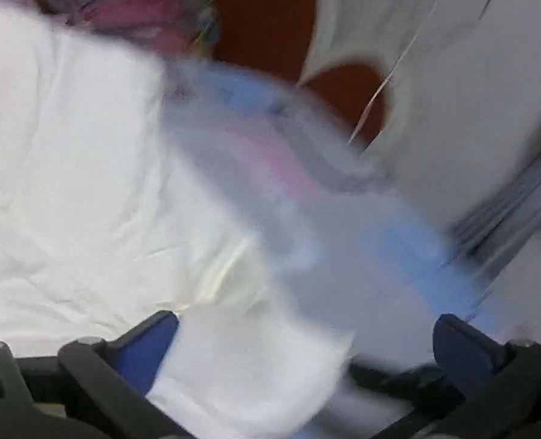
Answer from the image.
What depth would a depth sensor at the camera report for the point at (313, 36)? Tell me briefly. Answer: 136.3 centimetres, roughly.
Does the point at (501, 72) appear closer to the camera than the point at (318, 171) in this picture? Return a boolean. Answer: False
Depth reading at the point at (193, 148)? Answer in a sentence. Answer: The depth is 54.9 centimetres.
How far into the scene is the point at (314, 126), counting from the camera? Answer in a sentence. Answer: That's 90.5 centimetres.
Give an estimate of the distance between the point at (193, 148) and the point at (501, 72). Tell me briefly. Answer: Straight line: 89.2 centimetres.
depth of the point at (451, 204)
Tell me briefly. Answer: Estimated at 110.8 centimetres.
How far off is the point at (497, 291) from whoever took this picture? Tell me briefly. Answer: 96.4 centimetres from the camera.
